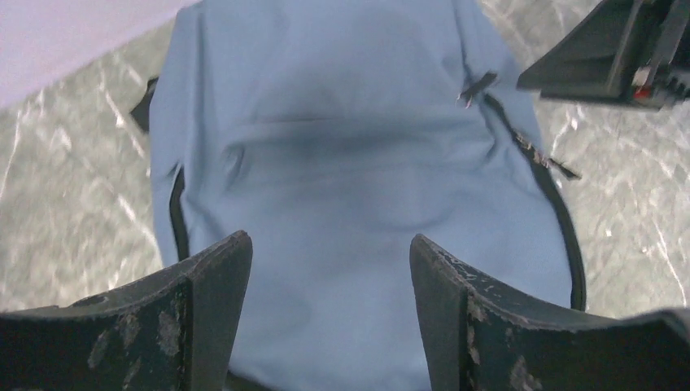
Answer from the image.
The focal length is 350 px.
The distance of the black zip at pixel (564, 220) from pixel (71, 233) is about 44.3 centimeters.
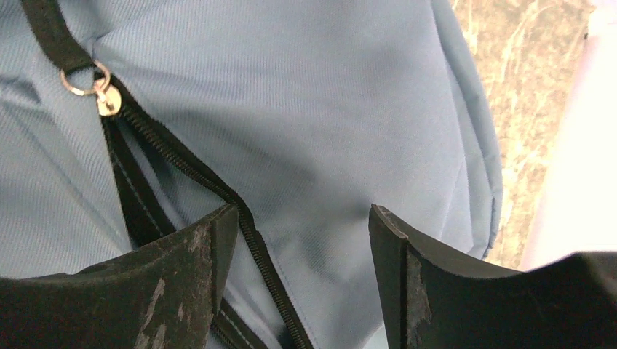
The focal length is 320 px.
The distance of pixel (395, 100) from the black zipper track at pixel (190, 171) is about 11.5 centimeters.
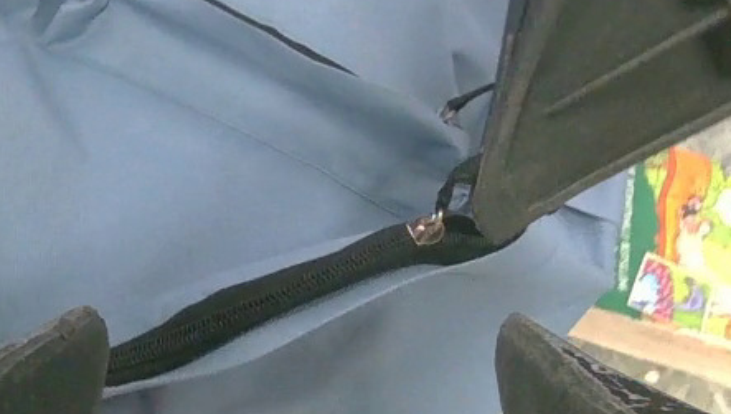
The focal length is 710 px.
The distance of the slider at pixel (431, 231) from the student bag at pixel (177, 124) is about 17.7 centimeters.
